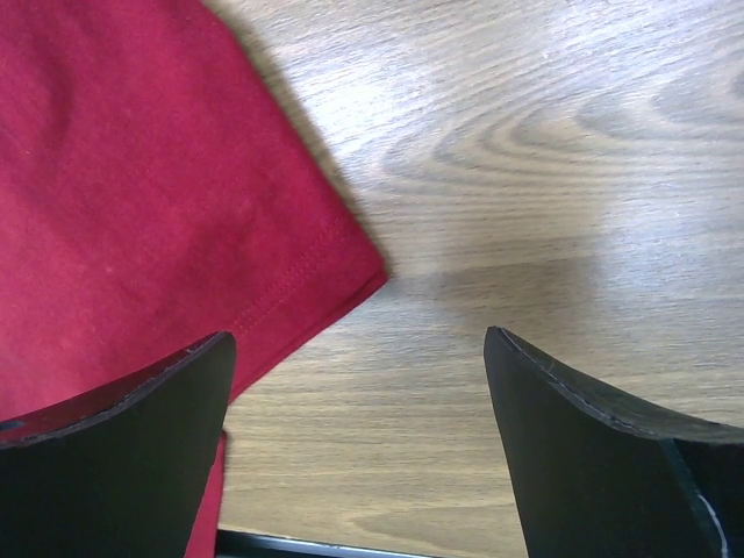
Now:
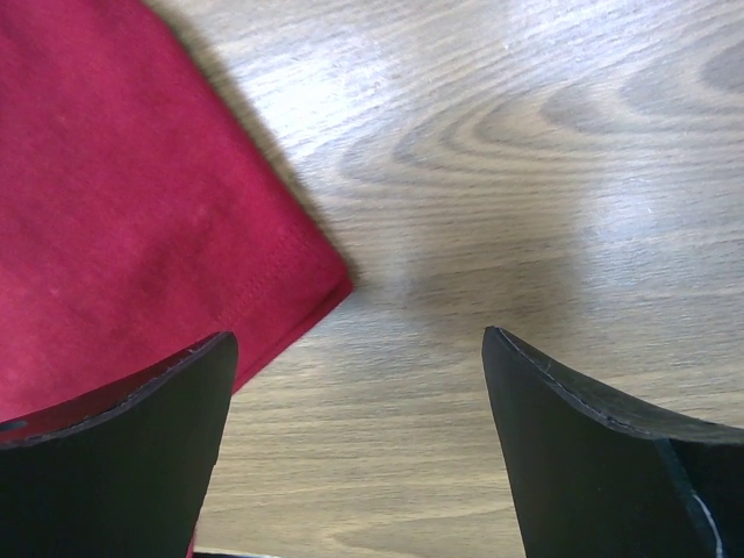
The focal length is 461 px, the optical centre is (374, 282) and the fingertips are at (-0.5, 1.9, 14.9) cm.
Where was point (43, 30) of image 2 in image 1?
[119, 29]
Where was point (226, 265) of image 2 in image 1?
[266, 254]
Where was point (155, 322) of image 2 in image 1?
[196, 305]
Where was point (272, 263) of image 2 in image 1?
[311, 253]
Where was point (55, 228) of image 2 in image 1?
[113, 211]
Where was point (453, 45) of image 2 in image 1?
[495, 53]
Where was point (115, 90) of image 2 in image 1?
[177, 86]
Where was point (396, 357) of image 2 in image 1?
[425, 347]
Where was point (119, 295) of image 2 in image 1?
[165, 278]
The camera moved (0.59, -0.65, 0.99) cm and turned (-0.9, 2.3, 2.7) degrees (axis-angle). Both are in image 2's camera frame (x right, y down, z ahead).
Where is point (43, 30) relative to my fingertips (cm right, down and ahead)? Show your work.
Match in image 1: (119, 29)
Lens distortion: small
Without the rotation = (119, 29) rotated by (0.9, -2.3, -2.7) degrees = (80, 26)
Disparity in x = 80 − 43 = 37 px
Pixels from centre = 80 − 374 = -294 px
Depth = (focal length × move right − pixels from centre × move ahead) / disparity = (461 × 0.59 − (-294) × 0.99) / 37 = (271.99 − (-291.06)) / 37 = 563.05 / 37 = 15.2 cm
Right of the camera ≈ -11.1 cm
Down from the camera ≈ -8.4 cm
From the fingertips = (right, down, depth) − fingertips = (-11.1, -8.4, 15.2) − (-0.5, 1.9, 14.9) = (-10.6, -10.3, 0.3) cm
Would closing now pinch that exact spot? no
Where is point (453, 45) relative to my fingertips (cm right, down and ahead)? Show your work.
Match in image 1: (495, 53)
Lens distortion: small, but the parallax is too slight for a reliable depth
Depth ≈ 13.7 cm
Right of the camera = (x − centre x) × depth / focal length = (453 − 374) × 13.7 / 461 = 2.3 cm
Down from the camera = (y − centre y) × depth / focal length = (45 − 282) × 13.7 / 461 = -7.0 cm
From the fingertips = (right, down, depth) − fingertips = (2.3, -7.0, 13.7) − (-0.5, 1.9, 14.9) = (2.8, -8.9, -1.2) cm
Would closing now pinch that exact spot? no
